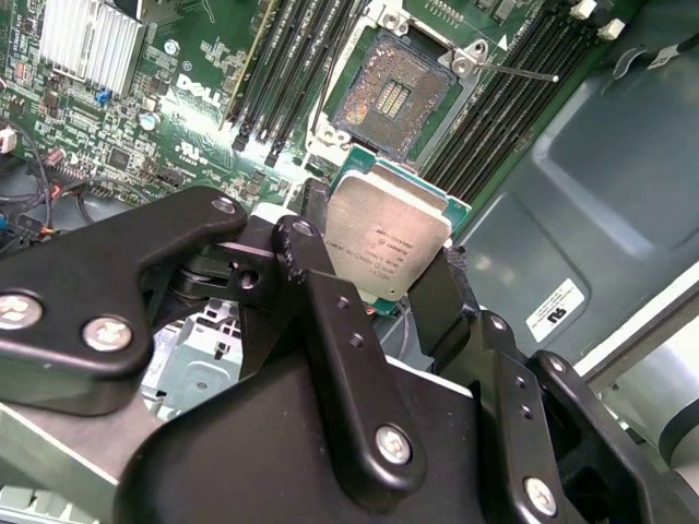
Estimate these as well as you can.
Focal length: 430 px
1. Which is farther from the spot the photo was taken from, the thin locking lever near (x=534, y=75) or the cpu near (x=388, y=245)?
thin locking lever
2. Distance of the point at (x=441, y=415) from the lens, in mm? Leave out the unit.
84
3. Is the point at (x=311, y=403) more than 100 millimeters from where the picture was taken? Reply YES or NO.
NO
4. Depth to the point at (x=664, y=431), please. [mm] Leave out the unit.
306
